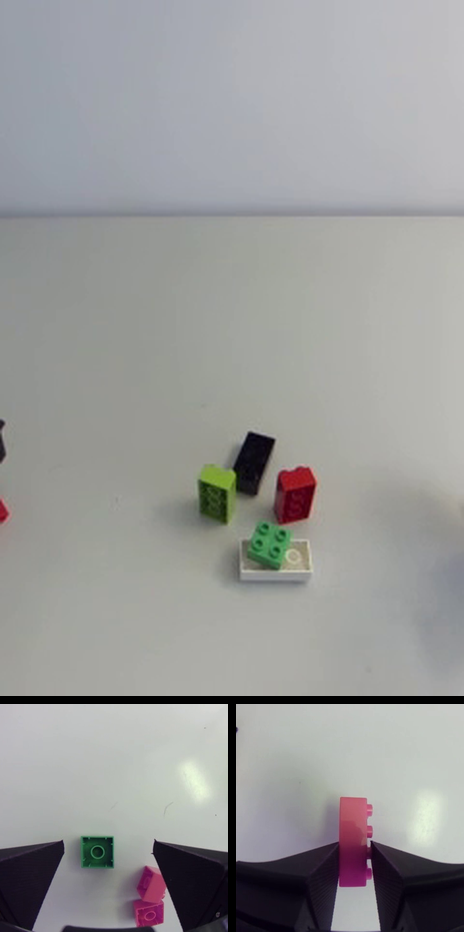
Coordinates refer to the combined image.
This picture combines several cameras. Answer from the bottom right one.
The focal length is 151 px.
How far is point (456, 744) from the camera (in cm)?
14.8
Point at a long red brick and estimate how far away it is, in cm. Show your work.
Position in the image: (352, 837)
Edges: (339, 842), (367, 842)
Apparent size = 367 - 339 = 28 px
Actual size ≈ 2.3 cm
Distance from the camera = focal length × actual size / apparent size = 151 × 2.3 / 28 = 12.4 cm
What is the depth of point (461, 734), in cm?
14.8
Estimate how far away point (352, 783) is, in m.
0.15
